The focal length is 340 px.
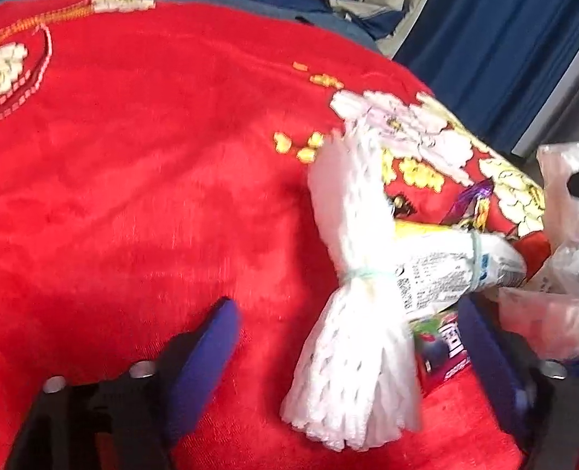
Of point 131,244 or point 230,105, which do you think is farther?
point 230,105

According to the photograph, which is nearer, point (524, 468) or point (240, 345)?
point (524, 468)

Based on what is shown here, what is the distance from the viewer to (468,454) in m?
0.117

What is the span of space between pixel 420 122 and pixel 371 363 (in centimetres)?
33.6

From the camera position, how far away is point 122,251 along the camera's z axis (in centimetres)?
14.4

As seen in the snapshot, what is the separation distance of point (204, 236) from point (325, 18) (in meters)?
1.265

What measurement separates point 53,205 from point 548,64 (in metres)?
2.324

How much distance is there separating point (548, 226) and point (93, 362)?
0.848 ft

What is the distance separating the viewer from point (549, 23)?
125.2 centimetres

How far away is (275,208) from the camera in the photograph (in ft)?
0.627

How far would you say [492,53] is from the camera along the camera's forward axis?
57.46 inches

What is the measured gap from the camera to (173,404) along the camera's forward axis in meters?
0.073

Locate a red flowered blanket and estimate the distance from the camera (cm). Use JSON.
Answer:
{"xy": [137, 176], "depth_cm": 17.3}

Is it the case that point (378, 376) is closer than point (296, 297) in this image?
Yes

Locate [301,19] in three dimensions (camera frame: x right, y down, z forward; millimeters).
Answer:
(17, -754, 1017)

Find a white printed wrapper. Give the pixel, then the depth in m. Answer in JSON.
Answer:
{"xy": [454, 269], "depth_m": 0.162}

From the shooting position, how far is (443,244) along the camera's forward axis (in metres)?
0.166

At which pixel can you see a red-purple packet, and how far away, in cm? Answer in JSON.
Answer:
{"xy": [440, 346], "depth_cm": 13.1}

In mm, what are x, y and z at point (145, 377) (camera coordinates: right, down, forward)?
(-39, 37, 77)

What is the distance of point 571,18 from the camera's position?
1149mm
